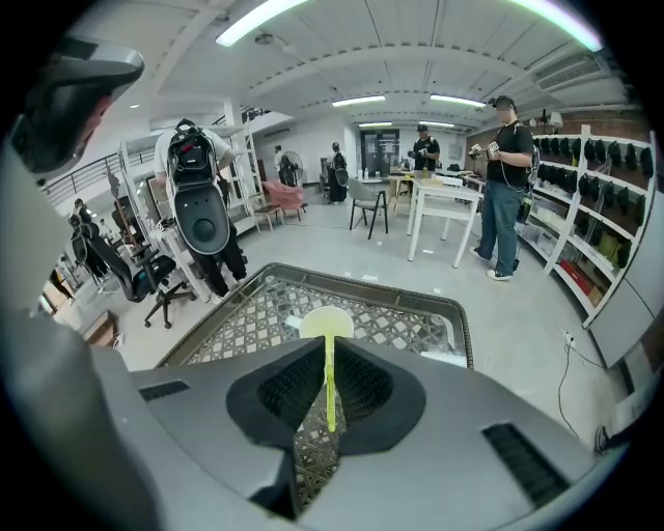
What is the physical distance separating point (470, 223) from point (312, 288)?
1462 millimetres

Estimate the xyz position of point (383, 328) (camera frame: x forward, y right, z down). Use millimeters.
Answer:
(317, 114, 147)

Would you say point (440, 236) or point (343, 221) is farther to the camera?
point (343, 221)

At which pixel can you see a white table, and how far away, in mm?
[441, 201], 1368 mm

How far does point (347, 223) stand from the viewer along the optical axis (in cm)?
243.8

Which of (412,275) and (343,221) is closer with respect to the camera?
(412,275)

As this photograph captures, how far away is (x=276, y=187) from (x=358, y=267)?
2261 mm

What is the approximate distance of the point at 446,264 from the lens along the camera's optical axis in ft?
4.504

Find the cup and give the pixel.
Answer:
[327, 324]

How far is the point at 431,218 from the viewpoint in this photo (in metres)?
2.427

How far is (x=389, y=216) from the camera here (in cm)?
260.7

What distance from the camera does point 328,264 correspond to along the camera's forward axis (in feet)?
5.083

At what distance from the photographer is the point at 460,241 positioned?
1.732 meters

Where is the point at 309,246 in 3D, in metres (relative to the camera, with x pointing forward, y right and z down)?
(1.910, -0.269, -0.188)

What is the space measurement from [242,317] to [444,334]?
478mm

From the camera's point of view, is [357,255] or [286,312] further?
[357,255]

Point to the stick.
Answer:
(331, 389)

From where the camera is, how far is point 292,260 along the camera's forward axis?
5.451ft

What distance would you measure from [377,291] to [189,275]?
4.773 ft

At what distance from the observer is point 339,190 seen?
353.3 cm
